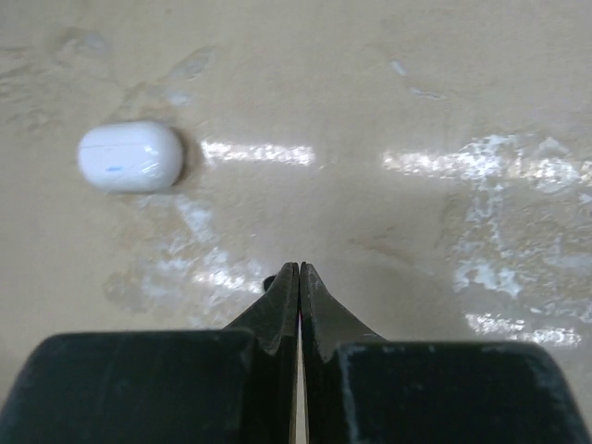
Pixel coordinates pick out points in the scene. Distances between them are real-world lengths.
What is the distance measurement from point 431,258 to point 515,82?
8.8cm

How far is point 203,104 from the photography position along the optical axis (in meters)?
0.210

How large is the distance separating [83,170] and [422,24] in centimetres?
19.9

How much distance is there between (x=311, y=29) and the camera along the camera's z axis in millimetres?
188

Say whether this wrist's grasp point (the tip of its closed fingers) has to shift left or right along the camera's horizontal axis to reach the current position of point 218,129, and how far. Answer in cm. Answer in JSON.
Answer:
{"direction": "left", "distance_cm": 4.7}

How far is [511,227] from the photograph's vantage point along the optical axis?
0.547 feet

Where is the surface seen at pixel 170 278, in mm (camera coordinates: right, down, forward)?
(-82, 32, 225)

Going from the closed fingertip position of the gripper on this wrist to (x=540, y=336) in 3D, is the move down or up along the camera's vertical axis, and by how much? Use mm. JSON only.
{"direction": "down", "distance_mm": 32}

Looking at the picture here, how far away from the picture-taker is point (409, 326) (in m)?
0.184

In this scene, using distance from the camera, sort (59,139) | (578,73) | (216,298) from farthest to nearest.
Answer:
(59,139), (216,298), (578,73)

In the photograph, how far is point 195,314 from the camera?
22.2 cm

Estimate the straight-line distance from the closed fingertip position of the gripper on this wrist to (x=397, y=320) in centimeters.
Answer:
6.8

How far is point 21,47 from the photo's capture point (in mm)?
249

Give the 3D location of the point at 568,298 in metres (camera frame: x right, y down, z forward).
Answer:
(0.119, 0.032, 0.162)

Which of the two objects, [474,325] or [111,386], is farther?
[474,325]

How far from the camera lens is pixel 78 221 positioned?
0.803 feet

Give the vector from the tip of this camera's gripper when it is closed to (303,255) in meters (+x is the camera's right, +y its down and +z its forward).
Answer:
(0.002, -0.003, 0.049)

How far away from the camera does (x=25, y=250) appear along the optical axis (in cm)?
26.2

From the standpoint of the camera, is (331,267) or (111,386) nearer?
(111,386)

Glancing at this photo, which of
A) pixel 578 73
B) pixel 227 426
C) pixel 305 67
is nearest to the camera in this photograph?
pixel 227 426

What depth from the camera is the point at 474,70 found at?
0.545 ft

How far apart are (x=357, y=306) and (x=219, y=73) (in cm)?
15.0

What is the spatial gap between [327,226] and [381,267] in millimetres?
35

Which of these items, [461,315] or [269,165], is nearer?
[461,315]

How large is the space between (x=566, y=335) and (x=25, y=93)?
0.355 metres

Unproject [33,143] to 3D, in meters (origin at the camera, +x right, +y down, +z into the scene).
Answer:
(-0.189, -0.059, 0.252)

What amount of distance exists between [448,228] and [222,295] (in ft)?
0.428
